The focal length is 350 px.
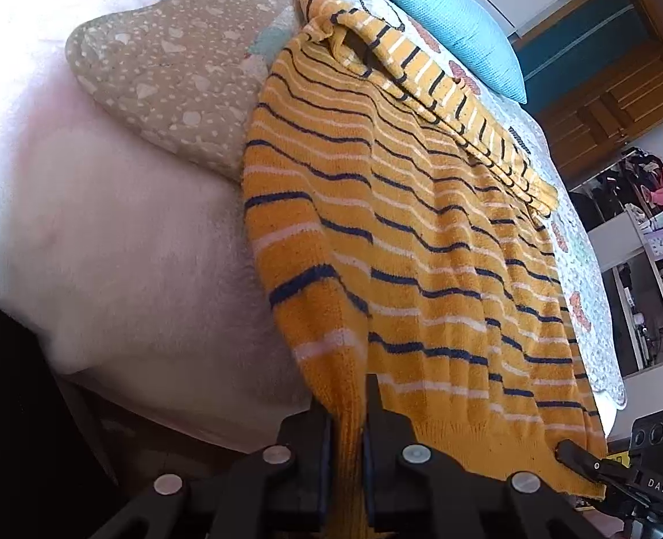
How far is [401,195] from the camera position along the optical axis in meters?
0.219

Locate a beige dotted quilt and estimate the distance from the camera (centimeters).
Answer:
(178, 63), 17.1 centimeters

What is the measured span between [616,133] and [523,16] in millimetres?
1166

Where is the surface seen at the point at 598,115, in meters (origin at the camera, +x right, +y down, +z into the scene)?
(2.163, -1.325, 2.099)

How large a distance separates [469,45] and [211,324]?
77.2 centimetres

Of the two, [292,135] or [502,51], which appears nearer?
[292,135]

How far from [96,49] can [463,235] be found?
0.256 metres

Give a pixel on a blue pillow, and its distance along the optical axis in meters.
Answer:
(454,22), 0.569 meters

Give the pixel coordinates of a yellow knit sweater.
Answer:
(436, 263)

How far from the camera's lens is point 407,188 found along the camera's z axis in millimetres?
228

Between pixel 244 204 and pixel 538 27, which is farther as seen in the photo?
pixel 538 27

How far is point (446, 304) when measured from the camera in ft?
0.623

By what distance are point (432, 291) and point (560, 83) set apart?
11.584ft

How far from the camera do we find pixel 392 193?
0.698 ft

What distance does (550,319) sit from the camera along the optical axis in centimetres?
27.7

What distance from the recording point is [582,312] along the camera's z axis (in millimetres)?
418

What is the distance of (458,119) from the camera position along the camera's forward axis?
0.336m

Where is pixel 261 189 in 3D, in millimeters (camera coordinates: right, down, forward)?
(-29, -33, 143)

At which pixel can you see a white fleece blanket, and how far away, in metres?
(91, 229), 0.111 metres

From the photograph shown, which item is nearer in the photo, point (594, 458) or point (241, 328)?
point (241, 328)

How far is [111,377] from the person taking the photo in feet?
0.392
